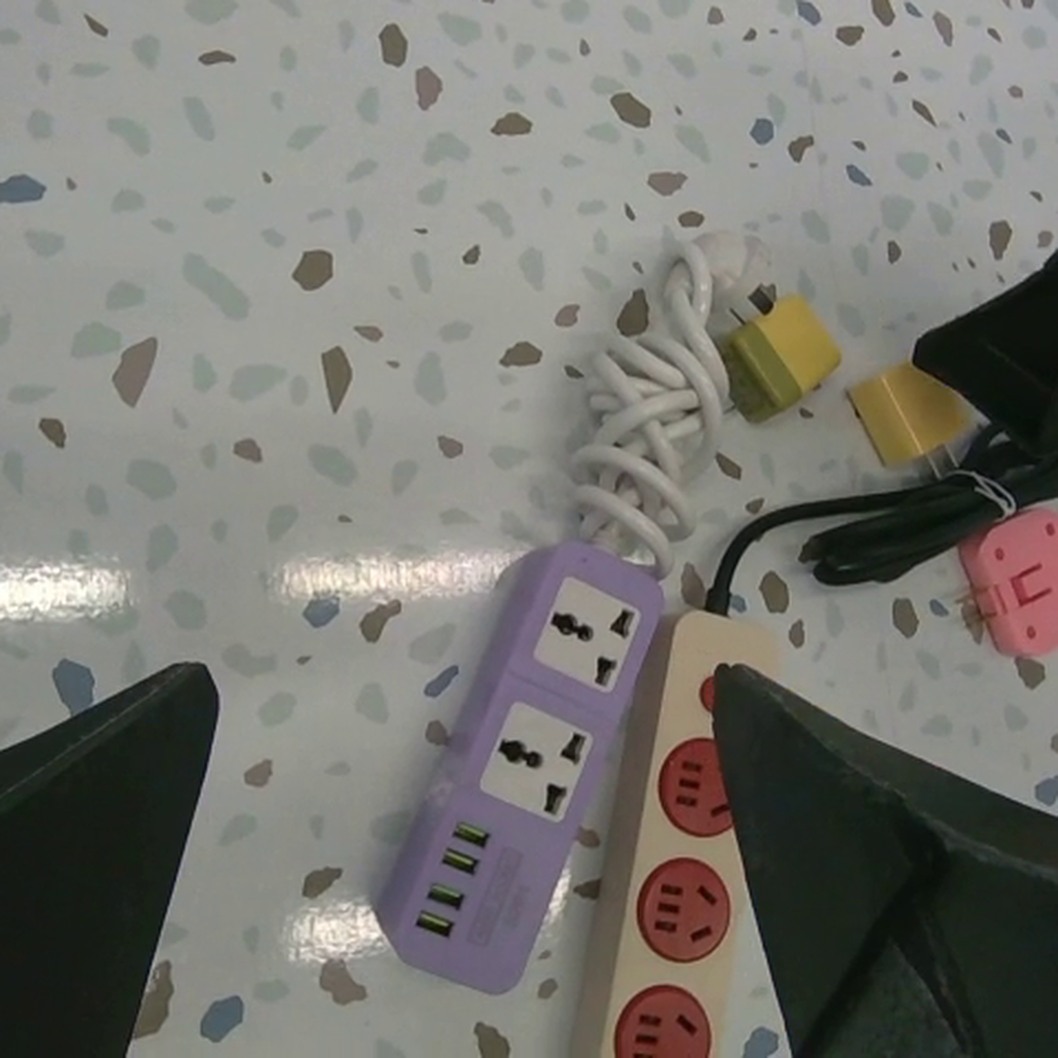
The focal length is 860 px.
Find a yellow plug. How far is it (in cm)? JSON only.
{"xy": [781, 353], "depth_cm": 37.1}
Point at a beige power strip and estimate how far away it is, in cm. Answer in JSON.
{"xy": [673, 902], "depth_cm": 31.2}
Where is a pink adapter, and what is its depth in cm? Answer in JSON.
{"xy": [1034, 596], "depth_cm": 40.7}
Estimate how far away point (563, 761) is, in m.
0.308
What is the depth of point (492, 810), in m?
0.298
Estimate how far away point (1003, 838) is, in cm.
7.5
